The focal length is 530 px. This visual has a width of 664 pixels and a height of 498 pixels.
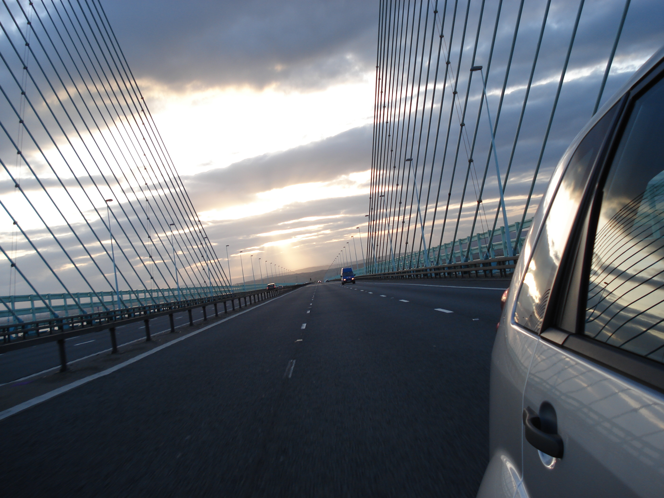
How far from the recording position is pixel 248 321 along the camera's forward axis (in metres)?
20.1

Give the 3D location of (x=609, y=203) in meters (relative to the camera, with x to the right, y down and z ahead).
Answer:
(0.91, -0.15, 1.73)

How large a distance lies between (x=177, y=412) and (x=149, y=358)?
5.98 metres

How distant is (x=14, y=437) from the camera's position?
231 inches

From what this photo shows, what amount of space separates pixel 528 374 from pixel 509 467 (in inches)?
12.9

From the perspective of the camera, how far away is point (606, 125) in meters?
1.82

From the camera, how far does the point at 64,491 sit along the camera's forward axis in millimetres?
3936

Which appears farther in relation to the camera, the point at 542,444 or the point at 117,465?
the point at 117,465

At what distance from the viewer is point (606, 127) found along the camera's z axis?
183 centimetres

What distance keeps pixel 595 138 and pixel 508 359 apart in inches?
36.5

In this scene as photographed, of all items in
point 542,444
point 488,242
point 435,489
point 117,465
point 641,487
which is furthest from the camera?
point 488,242

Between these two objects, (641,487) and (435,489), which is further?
(435,489)

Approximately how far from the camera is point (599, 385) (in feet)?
4.43

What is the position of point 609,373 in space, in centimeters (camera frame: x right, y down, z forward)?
(71, 32, 136)

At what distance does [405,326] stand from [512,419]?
34.4ft

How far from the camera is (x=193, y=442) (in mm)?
4914

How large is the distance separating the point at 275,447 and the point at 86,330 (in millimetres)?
8997

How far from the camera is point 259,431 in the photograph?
5.02 meters

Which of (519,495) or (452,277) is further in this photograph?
(452,277)

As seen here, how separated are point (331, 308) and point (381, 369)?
50.8ft

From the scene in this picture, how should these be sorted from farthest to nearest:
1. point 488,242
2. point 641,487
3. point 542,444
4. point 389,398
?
point 488,242 > point 389,398 > point 542,444 > point 641,487

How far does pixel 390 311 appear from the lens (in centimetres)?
1695

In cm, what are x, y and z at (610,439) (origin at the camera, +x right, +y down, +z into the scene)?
(64, 44, 121)
